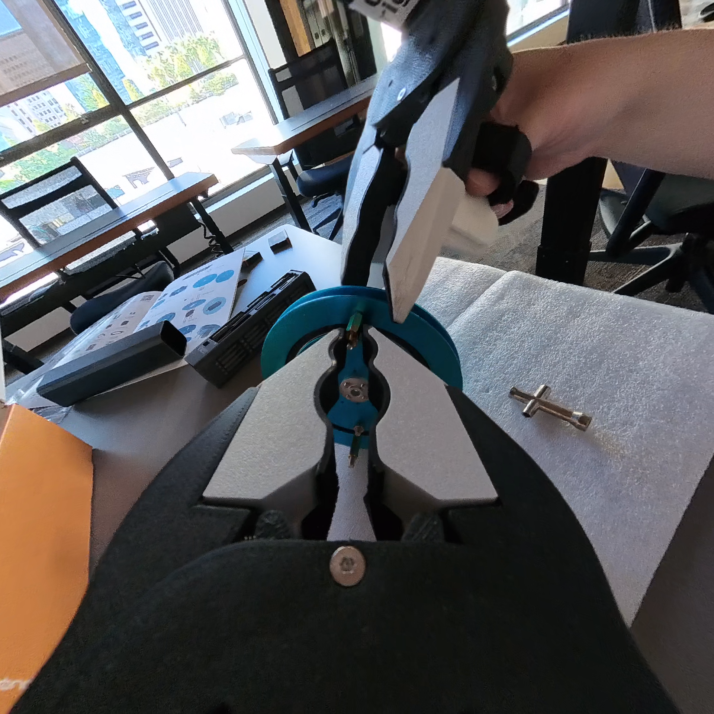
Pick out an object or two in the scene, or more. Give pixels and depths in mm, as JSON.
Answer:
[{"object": "grey sleeve", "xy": [108, 363], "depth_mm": 380}, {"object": "blue hub bracket", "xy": [353, 411], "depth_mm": 188}, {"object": "metal cross wrench", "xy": [548, 405], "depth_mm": 188}, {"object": "instruction sheet", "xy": [200, 293], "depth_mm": 511}, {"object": "black bit case", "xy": [251, 328], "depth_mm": 338}, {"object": "blue metal wheel", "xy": [421, 336], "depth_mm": 154}]

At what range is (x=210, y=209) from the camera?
292.2 centimetres

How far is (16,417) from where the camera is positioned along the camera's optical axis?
26.8cm

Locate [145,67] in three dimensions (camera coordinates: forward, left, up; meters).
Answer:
(2.399, 1.693, 2.315)

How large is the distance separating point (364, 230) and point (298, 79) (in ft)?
7.833

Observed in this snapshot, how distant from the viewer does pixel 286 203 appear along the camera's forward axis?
1615 millimetres

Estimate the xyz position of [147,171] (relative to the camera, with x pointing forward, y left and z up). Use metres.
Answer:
(2.699, 1.891, 1.674)

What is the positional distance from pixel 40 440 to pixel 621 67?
0.491m

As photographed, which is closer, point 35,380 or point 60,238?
point 35,380

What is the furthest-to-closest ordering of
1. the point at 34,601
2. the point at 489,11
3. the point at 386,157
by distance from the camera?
the point at 34,601 → the point at 386,157 → the point at 489,11

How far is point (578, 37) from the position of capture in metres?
0.402

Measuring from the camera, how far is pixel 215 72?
103.50 inches

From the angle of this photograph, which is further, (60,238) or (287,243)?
(60,238)

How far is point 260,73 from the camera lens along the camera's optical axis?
8.908 ft

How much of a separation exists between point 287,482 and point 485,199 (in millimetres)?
161

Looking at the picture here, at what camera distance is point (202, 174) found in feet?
4.099

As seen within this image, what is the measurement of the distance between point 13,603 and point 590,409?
0.357 m

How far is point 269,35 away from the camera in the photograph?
235.8 centimetres
